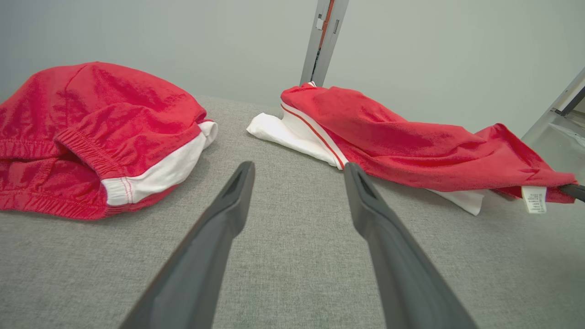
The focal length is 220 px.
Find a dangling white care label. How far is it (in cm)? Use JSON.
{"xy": [533, 192], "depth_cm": 23.6}
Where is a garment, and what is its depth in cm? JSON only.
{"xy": [108, 131], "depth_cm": 20.2}
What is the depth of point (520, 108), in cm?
84.1
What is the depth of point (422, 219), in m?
0.26
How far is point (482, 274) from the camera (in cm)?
21.7
